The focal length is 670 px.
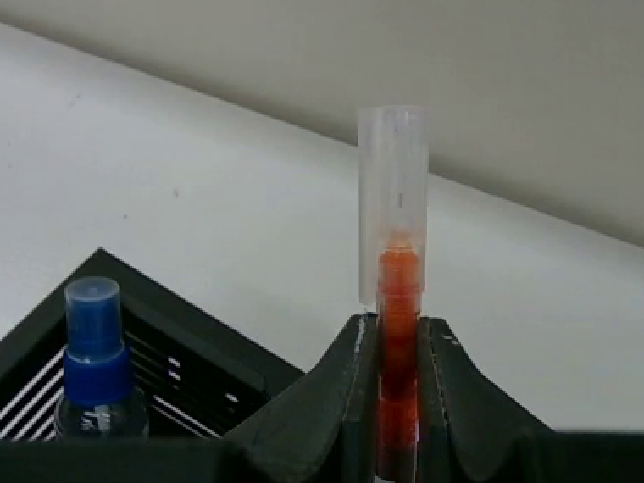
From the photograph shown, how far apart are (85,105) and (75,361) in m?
0.273

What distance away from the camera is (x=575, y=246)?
463 mm

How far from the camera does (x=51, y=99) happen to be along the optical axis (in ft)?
1.509

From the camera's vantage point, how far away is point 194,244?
1.360 feet

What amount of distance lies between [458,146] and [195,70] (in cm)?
19.2

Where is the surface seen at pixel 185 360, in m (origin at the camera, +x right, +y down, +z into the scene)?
(-0.048, 0.042, 0.245)

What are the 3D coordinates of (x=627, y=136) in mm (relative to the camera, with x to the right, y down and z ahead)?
(198, -68, 413)

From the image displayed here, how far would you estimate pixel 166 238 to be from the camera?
1.358 ft

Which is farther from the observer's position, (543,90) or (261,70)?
(261,70)

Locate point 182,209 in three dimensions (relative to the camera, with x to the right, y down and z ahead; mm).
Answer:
(-86, -20, 428)

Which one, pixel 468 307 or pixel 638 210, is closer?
pixel 468 307

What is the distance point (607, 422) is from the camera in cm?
38.8

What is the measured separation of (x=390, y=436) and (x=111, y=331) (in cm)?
13.6

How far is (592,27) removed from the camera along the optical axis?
0.365 metres

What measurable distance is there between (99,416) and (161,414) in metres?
0.063

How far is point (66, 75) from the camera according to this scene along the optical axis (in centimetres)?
47.4

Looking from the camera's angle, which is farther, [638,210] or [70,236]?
[638,210]

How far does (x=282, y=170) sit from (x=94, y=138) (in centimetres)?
12.2

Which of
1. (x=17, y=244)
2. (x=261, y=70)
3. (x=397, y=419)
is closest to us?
(x=397, y=419)

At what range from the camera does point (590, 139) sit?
42.4cm

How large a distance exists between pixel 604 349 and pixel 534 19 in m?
0.213

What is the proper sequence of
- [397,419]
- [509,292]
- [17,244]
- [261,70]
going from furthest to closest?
[261,70], [509,292], [17,244], [397,419]

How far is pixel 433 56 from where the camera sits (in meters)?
0.413
